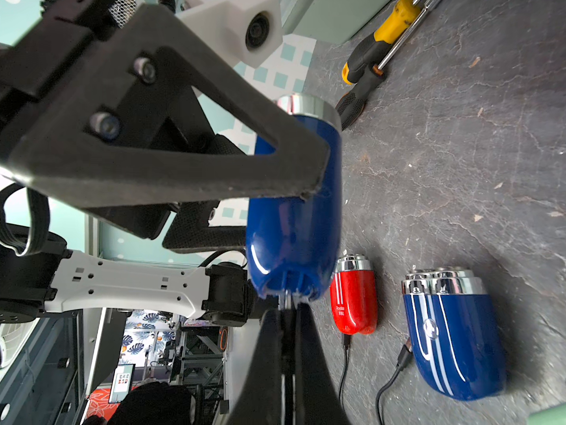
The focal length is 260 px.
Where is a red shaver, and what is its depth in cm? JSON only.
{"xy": [351, 289], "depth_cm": 26.1}
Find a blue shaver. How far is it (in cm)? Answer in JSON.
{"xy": [459, 355], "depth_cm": 15.7}
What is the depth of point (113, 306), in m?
0.348
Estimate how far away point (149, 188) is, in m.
0.078
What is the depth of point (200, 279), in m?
0.414
